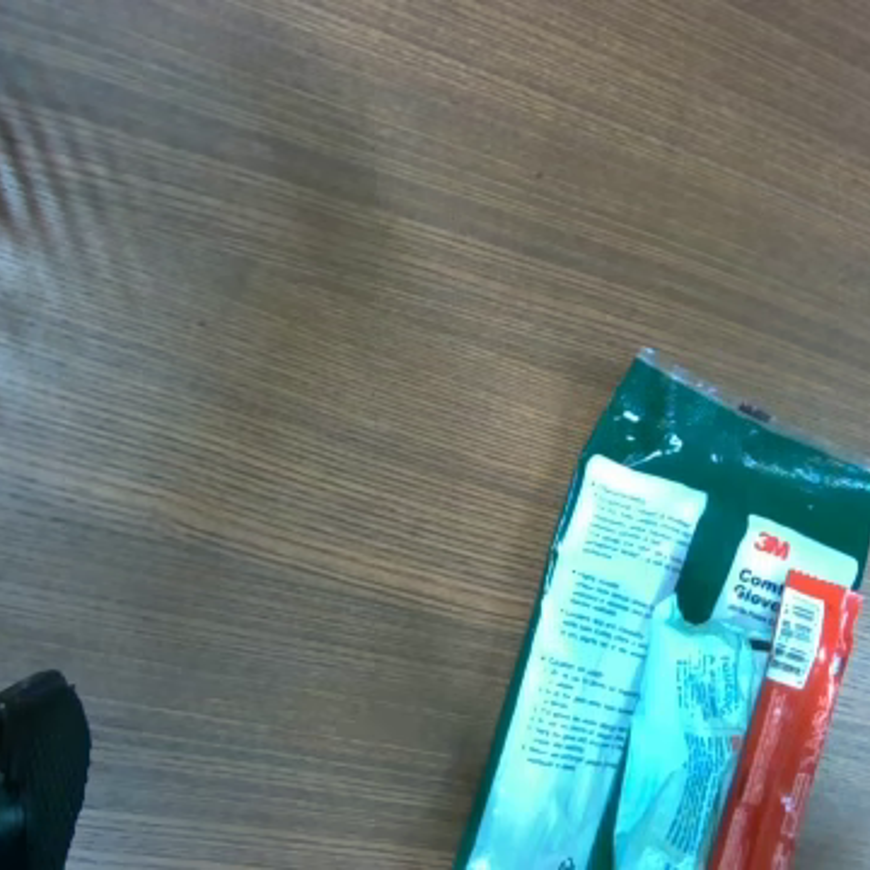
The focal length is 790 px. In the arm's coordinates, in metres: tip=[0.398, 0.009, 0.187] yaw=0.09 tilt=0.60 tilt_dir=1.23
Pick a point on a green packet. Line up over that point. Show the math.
Green packet: at (714, 506)
Spot straight below the gripper: (379, 570)
Error right in the picture ≈ 0.131 m
Error up in the picture ≈ 0.024 m
Picture right, in the arm's axes = (cos(yaw), sin(yaw)) = (cos(0.09), sin(0.09)) = (0.996, 0.090)
Picture up, in the arm's axes = (-sin(yaw), cos(yaw)) = (-0.090, 0.996)
Move = error right × picture right + error up × picture up = 0.131 × (0.996, 0.090) + 0.024 × (-0.090, 0.996) = (0.128, 0.036) m
Target = tip + move = (0.398, 0.009) + (0.128, 0.036) = (0.526, 0.045) m
Distance to move = √(0.128² + 0.036²) = 0.133 m
Lined up before the move (within 0.02 m)? 0.133 ≥ 0.02, so no
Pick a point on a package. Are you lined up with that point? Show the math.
Package: at (822, 605)
Spot straight below the gripper: (379, 570)
Error right in the picture ≈ 0.179 m
Error up in the picture ≈ -0.016 m
Picture right, in the arm's axes = (cos(yaw), sin(yaw)) = (cos(0.09), sin(0.09)) = (0.996, 0.090)
Picture up, in the arm's axes = (-sin(yaw), cos(yaw)) = (-0.090, 0.996)
Move = error right × picture right + error up × picture up = 0.179 × (0.996, 0.090) + (-0.016) × (-0.090, 0.996) = (0.180, 0.000) m
Target = tip + move = (0.398, 0.009) + (0.180, 0.000) = (0.578, 0.009) m
Distance to move = √(0.180² + 0.000²) = 0.180 m
Lined up (within 0.02 m)? 0.180 ≥ 0.02, so no
